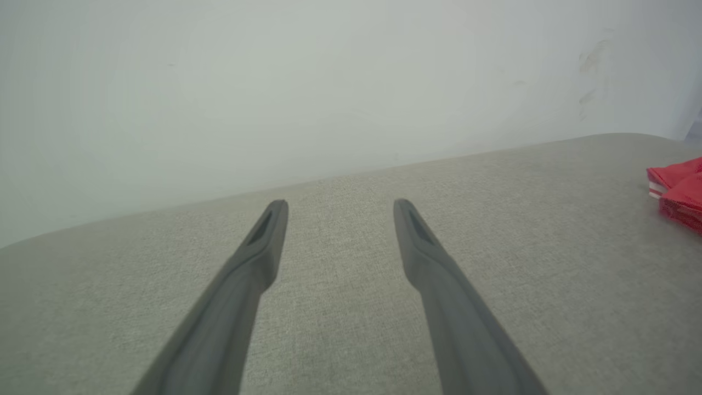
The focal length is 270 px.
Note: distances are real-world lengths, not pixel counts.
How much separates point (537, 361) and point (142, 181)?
58.8 centimetres

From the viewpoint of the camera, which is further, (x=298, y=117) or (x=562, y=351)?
(x=298, y=117)

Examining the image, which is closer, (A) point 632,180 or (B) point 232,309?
(B) point 232,309

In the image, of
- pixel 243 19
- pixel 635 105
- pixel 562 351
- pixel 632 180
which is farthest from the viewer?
pixel 635 105

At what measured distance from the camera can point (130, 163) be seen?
0.450 meters

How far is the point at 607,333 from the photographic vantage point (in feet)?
0.517

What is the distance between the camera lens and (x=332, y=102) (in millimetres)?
486

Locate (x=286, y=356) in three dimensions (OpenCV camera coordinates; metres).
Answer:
(-0.040, 0.103, 0.162)

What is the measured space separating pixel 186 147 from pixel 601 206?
1.919 feet

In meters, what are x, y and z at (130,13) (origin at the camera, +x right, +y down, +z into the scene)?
(-0.314, -0.250, 0.362)

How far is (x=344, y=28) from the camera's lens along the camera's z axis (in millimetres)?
437

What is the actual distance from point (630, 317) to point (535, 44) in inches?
21.91

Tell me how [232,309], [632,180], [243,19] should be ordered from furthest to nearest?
1. [243,19]
2. [632,180]
3. [232,309]

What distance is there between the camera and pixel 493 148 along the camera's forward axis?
617mm

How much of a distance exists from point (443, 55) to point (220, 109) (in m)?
0.412

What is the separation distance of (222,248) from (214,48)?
0.326 metres

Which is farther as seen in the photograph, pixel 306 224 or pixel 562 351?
pixel 306 224

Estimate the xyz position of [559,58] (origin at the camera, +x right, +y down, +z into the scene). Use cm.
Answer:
(44.5, -27.8, 55.3)

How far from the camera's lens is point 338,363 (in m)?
0.156

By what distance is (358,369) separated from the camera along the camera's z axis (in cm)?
15.3

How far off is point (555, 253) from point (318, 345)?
0.200m

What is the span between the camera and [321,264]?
0.226 metres

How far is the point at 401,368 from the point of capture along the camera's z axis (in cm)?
15.1
